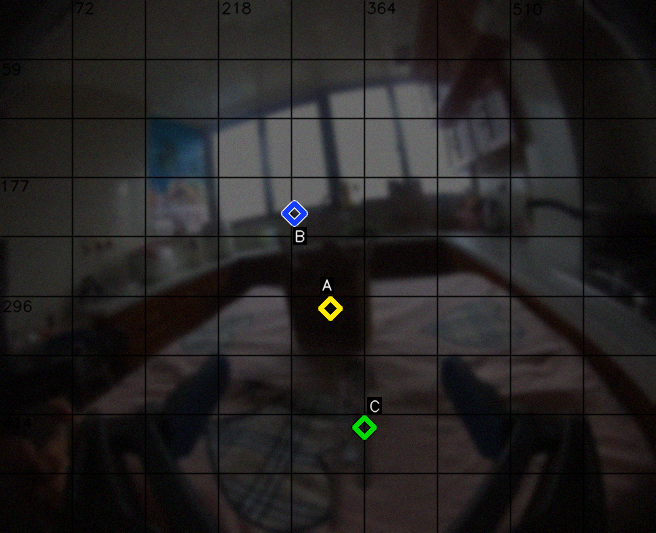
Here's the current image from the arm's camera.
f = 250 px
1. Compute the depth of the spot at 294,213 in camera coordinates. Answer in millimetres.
2320 mm
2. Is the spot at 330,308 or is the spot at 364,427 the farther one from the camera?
the spot at 330,308
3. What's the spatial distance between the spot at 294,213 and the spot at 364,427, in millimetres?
2258 mm
